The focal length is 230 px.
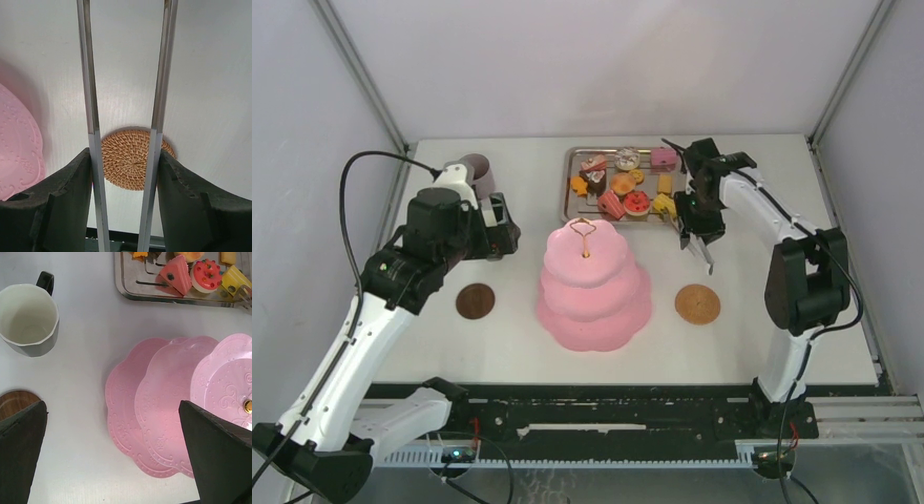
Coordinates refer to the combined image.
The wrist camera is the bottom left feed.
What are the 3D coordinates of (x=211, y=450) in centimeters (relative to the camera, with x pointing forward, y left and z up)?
(10.2, -3.8, -3.2)

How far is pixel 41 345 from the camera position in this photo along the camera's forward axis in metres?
0.30

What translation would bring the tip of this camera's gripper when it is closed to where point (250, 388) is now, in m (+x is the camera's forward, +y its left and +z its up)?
(0.099, -0.142, 0.007)

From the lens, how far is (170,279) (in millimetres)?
466

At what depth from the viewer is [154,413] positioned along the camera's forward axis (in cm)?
32.0

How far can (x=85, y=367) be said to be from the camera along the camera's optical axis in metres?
0.41

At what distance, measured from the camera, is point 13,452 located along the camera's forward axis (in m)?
0.10

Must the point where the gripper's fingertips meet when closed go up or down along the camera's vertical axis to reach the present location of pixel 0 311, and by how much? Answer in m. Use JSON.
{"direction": "up", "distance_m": 0.106}

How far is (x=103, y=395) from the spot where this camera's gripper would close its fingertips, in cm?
26.4

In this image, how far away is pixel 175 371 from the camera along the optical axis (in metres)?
0.33

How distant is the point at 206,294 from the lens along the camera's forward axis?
0.50m

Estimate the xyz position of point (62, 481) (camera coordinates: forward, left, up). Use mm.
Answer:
(375, 107, -175)

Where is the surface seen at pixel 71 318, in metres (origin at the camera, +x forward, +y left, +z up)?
(0.412, 0.100, 0.110)

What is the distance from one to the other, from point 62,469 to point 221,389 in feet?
0.94

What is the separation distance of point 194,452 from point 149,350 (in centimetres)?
31.2

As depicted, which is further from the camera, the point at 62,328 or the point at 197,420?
the point at 62,328

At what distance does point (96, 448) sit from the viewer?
397mm

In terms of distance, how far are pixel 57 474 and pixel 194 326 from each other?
0.39 meters

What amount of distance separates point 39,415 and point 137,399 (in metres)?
0.19

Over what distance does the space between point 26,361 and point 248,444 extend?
0.37m

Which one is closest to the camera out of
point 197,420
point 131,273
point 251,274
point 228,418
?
point 197,420

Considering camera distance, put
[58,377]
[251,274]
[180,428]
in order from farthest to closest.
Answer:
1. [251,274]
2. [58,377]
3. [180,428]

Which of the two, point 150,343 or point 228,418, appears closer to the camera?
point 228,418

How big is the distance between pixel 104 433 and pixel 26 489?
0.29 metres

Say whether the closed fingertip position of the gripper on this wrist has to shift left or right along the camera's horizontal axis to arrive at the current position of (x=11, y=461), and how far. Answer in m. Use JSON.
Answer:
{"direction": "left", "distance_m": 0.042}

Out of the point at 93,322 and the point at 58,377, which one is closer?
the point at 58,377

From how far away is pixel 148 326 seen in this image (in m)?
0.45
